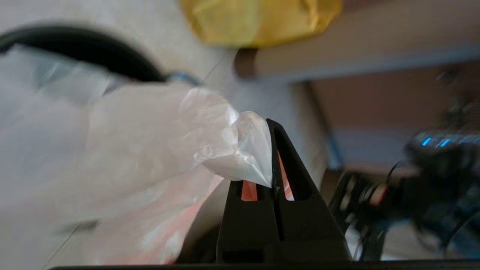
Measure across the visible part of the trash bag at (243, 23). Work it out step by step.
Actual span ≈ 38.7 cm
Edge pixels: (189, 23), (328, 23)
Span in pixels = 328 − 189 = 139 px
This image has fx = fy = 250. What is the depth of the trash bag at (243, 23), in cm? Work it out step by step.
Depth = focal length × actual span ÷ span in pixels = 250 × 38.7 ÷ 139 = 69.6 cm
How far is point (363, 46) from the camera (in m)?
0.537
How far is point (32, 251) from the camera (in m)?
0.504
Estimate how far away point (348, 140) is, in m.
1.304
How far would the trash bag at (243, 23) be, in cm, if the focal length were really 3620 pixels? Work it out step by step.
Depth = focal length × actual span ÷ span in pixels = 3620 × 38.7 ÷ 139 = 1007.9 cm
